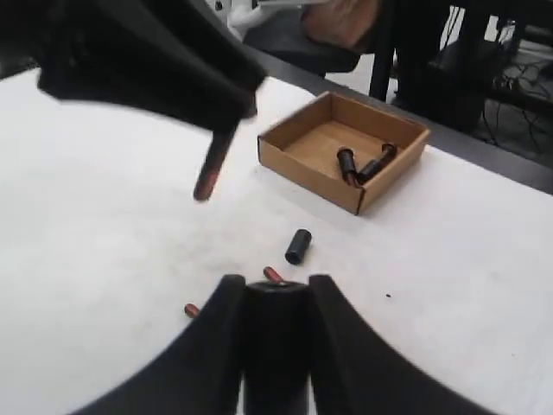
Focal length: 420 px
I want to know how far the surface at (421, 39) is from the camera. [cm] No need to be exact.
The surface at (421, 39) appears at a camera distance of 163 cm.
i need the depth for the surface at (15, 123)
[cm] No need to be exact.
The surface at (15, 123) has a depth from the camera of 61 cm.
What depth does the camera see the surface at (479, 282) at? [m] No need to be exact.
From the lens, the surface at (479, 282) is about 0.40 m away.
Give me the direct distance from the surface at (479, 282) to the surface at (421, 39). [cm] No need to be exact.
The Euclidean distance from the surface at (479, 282) to the surface at (421, 39) measures 144 cm.
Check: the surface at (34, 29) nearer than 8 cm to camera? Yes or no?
no
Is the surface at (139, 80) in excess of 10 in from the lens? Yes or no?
no
